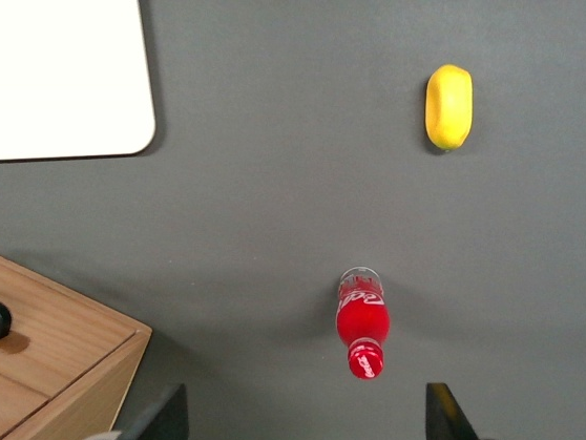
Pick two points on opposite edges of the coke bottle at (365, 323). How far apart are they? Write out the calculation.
Real size ≈ 5.0 cm
Edge pixels: (336, 323), (390, 323)
Size in pixels = 390 - 336 = 54 px
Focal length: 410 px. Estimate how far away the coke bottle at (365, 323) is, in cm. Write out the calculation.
Distance = focal length * real size / size in pixels = 410 * 5.0 / 54 = 38.0 cm
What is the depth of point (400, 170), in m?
0.46
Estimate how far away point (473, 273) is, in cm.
48.7
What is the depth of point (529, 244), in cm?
47.6
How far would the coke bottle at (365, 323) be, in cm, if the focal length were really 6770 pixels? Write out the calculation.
Distance = focal length * real size / size in pixels = 6770 * 5.0 / 54 = 626.9 cm
